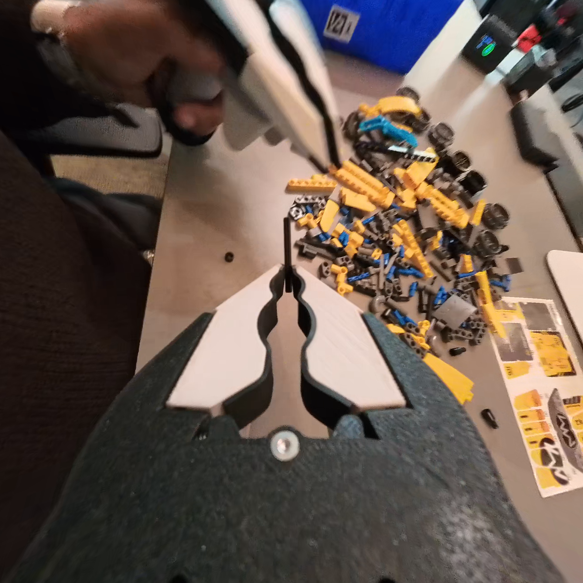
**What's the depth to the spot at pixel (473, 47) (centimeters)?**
47.4 cm or so.

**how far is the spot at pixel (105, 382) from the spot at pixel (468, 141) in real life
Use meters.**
0.555 m or so.

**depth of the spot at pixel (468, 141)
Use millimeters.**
Maybe 391 mm.

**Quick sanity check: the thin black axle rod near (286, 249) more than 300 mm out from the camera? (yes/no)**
no

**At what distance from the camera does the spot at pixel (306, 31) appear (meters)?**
Its depth is about 0.159 m.

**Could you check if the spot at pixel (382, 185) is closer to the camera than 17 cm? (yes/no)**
no

